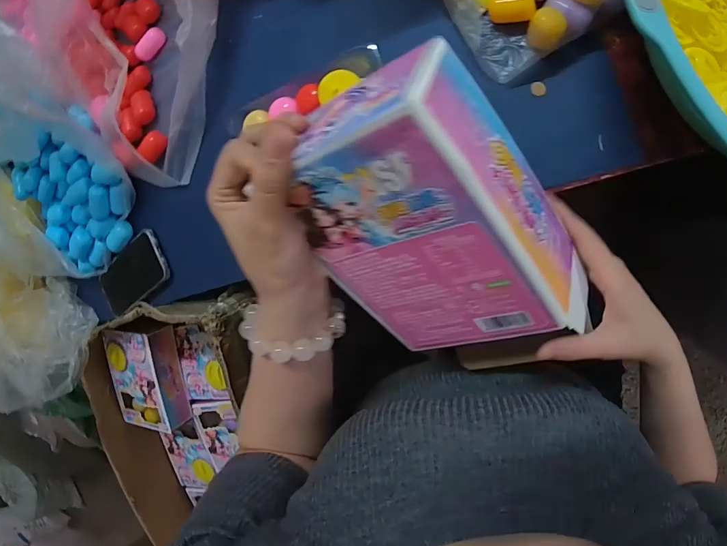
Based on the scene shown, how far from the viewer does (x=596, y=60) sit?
1.063 ft

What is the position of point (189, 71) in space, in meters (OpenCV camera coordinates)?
(-0.202, -0.223, 0.410)

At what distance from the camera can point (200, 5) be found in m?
0.38

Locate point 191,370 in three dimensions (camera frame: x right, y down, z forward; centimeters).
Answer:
(-29.9, 17.2, 67.6)

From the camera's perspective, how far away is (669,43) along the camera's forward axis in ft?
0.65

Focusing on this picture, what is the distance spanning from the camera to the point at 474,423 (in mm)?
256

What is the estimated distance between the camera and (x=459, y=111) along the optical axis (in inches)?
7.34

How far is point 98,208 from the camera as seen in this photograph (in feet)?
1.62

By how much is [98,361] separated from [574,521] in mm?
728

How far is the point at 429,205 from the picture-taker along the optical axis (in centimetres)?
20.1

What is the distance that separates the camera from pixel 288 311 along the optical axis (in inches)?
10.85

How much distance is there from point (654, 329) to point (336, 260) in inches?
9.52

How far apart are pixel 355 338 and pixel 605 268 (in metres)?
0.34

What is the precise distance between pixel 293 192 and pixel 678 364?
1.040ft

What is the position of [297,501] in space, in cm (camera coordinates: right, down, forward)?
(-4.5, 14.9, 24.4)

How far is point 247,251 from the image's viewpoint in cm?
24.4
